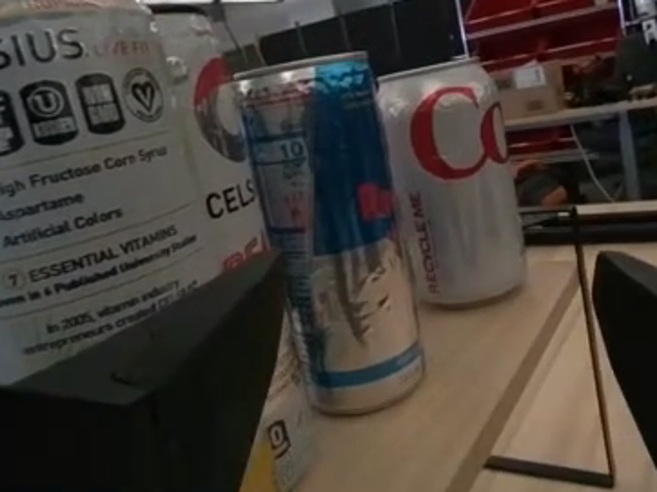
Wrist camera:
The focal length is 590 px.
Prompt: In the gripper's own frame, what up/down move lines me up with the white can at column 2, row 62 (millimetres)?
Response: Up 37 mm

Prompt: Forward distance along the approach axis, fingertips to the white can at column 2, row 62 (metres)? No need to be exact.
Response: 0.03 m

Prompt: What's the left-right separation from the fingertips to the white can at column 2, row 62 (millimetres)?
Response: Left 94 mm

